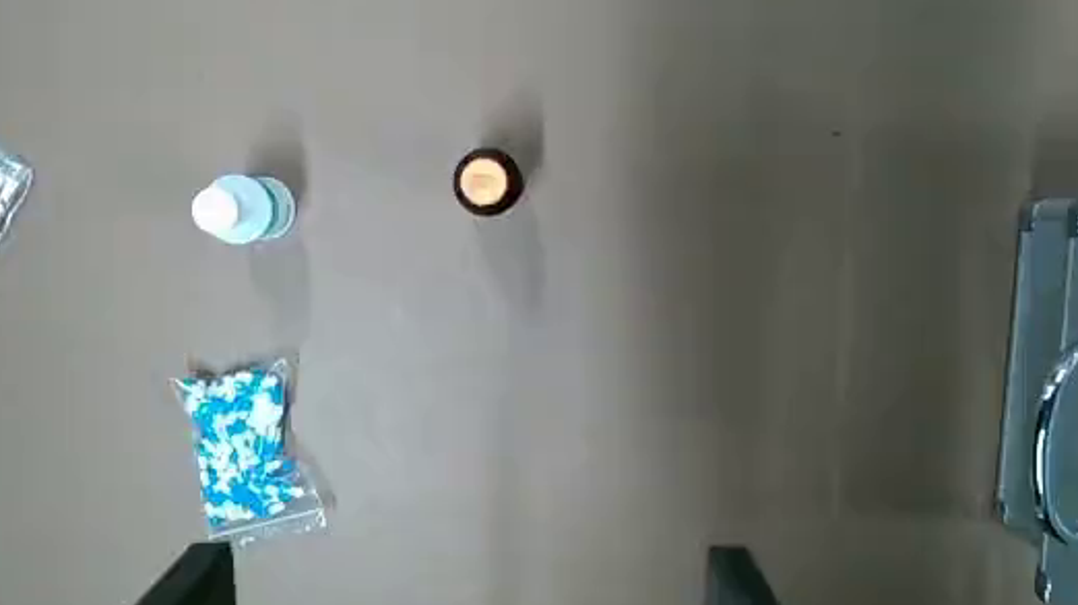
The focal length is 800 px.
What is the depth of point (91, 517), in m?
0.636
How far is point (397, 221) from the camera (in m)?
0.600
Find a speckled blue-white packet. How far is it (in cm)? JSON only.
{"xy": [259, 492], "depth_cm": 62.3}
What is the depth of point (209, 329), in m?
0.614
